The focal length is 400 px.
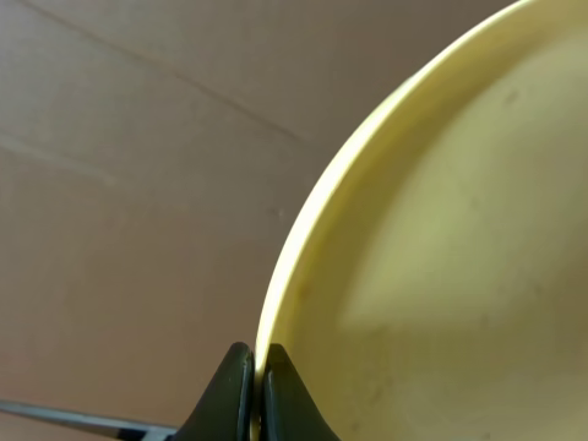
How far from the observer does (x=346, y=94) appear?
17.34 inches

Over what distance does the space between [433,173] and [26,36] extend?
1.366 ft

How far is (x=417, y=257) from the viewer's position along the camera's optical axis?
112 millimetres

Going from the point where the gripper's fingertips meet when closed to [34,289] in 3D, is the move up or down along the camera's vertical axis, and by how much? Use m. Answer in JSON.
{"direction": "down", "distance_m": 0.059}

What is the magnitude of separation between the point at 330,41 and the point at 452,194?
342mm

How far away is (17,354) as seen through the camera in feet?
1.825

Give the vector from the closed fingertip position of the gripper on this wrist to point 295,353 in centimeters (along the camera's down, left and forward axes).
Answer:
(0.1, -1.0, 1.1)

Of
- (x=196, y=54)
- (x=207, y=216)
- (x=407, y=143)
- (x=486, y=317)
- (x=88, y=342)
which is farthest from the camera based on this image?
(x=88, y=342)

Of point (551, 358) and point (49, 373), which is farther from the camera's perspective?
point (49, 373)

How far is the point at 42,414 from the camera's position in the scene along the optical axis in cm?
61.9

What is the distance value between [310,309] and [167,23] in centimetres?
37.0

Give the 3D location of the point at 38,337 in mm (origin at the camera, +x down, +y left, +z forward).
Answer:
(171, 374, 546)

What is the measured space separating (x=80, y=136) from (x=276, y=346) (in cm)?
41.0

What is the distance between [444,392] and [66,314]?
0.548 meters

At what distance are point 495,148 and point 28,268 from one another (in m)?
0.546

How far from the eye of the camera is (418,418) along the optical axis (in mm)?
130

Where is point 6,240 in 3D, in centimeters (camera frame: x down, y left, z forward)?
(2.5, 35.1, 45.3)

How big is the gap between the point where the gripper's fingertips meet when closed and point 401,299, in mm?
46

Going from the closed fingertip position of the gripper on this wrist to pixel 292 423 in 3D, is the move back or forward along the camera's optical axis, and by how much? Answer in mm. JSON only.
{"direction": "back", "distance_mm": 35}

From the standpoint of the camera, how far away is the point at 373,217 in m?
0.105

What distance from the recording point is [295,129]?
1.494ft

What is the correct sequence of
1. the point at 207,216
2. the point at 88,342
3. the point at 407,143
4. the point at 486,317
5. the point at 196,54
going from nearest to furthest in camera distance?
1. the point at 407,143
2. the point at 486,317
3. the point at 196,54
4. the point at 207,216
5. the point at 88,342

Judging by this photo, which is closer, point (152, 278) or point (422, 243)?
point (422, 243)

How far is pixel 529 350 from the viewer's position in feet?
0.450

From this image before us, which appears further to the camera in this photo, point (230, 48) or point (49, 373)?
point (49, 373)

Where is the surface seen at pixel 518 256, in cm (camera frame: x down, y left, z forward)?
(1.1, -6.6, 12.3)

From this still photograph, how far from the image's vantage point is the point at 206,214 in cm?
49.9
